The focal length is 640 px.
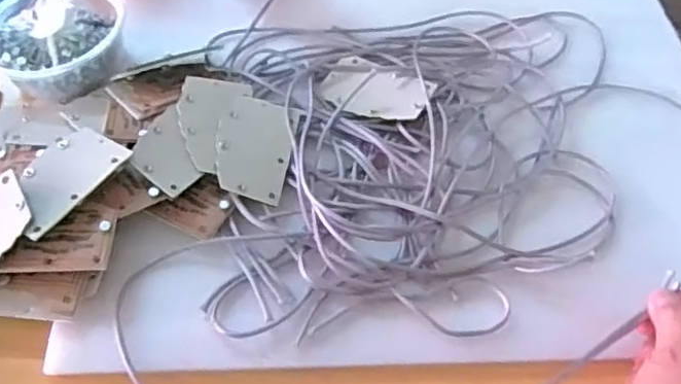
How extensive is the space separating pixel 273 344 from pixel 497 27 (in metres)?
0.35

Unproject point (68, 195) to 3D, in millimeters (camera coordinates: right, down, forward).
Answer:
(-178, 2, 416)

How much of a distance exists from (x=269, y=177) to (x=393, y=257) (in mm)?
106

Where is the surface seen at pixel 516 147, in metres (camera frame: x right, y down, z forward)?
(0.138, -0.035, 0.505)

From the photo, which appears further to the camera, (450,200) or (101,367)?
(450,200)

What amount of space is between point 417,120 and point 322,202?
109 mm

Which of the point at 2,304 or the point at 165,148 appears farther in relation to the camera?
the point at 165,148

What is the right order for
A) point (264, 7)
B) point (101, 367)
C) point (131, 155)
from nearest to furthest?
point (101, 367), point (131, 155), point (264, 7)

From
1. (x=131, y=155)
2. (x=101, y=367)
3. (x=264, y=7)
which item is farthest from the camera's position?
(x=264, y=7)

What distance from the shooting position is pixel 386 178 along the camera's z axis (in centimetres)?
47.8

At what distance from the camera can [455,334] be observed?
415mm

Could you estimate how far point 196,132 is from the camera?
1.527 feet

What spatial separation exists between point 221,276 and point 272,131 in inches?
4.66

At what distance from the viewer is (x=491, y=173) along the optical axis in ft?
1.60

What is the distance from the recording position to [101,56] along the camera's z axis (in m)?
0.50

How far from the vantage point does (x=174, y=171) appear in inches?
17.57

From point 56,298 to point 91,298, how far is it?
21mm

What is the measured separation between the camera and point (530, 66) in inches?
22.07

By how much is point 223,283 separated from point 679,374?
27.3cm

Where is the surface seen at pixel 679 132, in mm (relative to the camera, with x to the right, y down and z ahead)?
(278, -49, 534)

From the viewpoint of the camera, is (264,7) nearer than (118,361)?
No

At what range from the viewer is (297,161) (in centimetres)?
46.7

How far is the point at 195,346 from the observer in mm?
401
